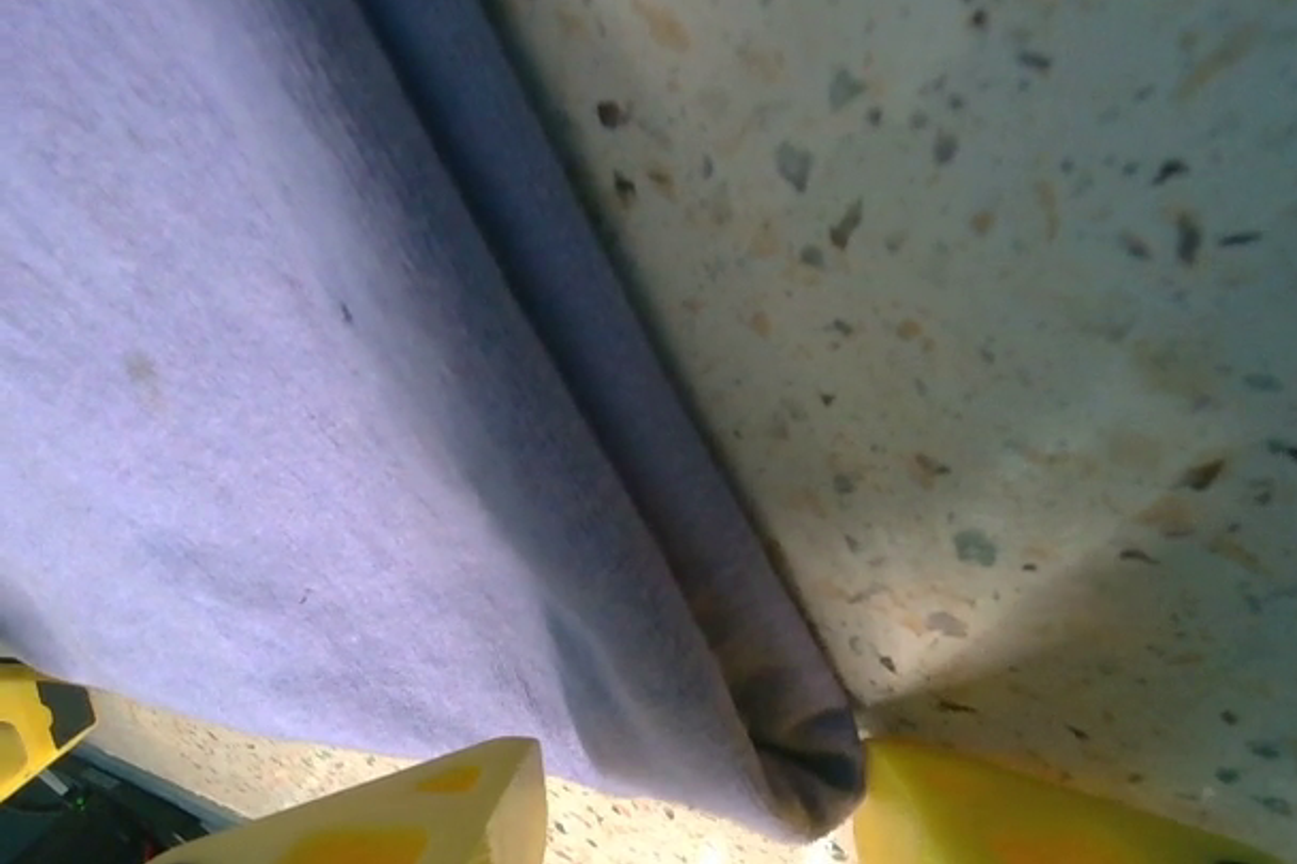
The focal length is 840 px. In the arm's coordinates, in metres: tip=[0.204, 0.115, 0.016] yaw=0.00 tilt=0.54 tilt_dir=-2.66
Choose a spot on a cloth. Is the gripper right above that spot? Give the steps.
Cloth: at (357, 470)
Where the gripper would land: (698, 777)
Gap right in the image: about -0.048 m
Gap up in the image: about 0.023 m
Image right, in the arm's axes = (cos(yaw), sin(yaw)) = (cos(0.00), sin(0.00)) = (1.000, 0.000)
Image up, in the arm's axes = (-sin(yaw), cos(yaw)) = (0.000, 1.000)
Move = gap right * image right + gap up * image up = -0.048 * (1.000, 0.000) + 0.023 * (0.000, 1.000) = (-0.048, 0.023) m
Goal = tip + move = (0.204, 0.115) + (-0.048, 0.023) = (0.156, 0.138) m
Distance to move = sqrt((-0.048)^2 + 0.023^2) = 0.053 m
Lined up (within 0.02 m)? 0.053 >= 0.02, so no
